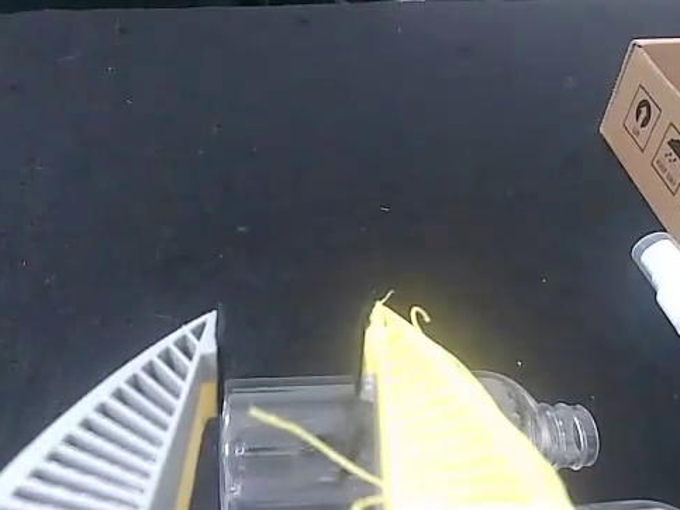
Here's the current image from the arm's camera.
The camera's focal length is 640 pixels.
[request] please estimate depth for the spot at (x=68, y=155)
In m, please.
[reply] Roughly 0.329 meters
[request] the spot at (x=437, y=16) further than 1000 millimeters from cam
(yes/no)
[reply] No
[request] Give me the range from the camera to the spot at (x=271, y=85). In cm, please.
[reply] Roughly 38.2 centimeters
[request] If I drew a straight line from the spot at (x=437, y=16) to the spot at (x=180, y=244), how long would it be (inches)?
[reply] Roughly 10.6 inches
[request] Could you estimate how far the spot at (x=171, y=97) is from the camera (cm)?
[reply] Roughly 37.0 centimeters
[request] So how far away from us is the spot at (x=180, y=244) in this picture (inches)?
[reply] Roughly 11.2 inches
